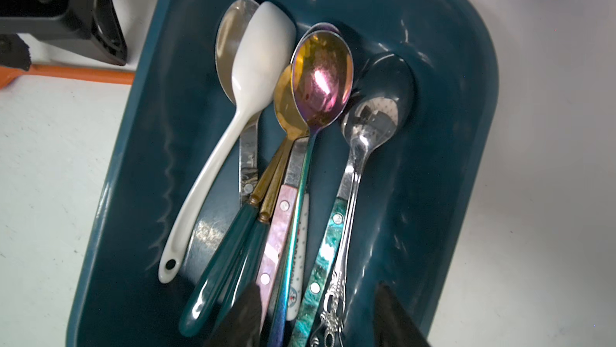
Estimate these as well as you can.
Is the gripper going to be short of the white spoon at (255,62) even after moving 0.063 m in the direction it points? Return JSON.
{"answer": true}

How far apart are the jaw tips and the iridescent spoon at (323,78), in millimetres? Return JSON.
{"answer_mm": 111}

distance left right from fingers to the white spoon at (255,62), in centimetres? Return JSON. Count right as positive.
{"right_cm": -3}

